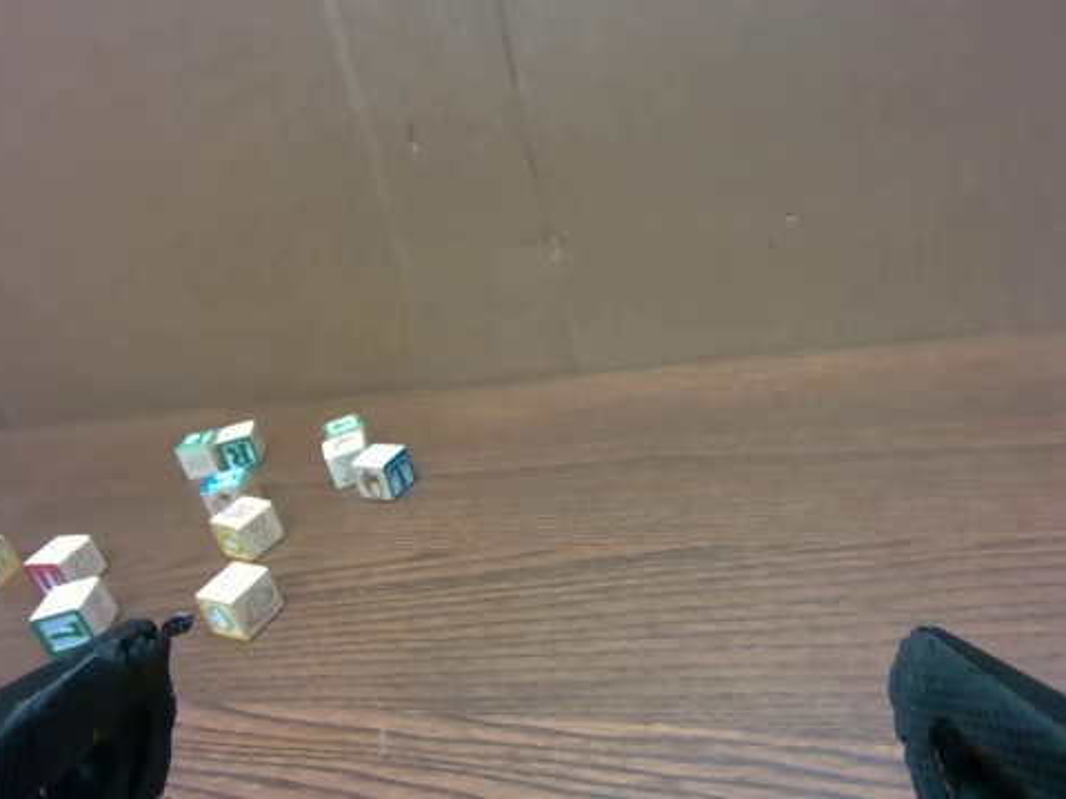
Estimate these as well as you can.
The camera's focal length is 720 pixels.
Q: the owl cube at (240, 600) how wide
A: About 4.4 cm, judging by the image.
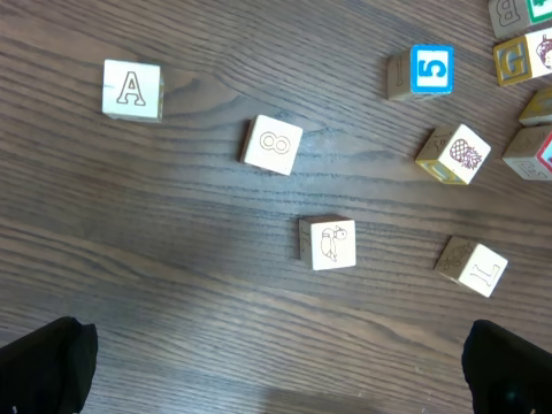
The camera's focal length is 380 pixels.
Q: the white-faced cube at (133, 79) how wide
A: About 3.2 cm, judging by the image.
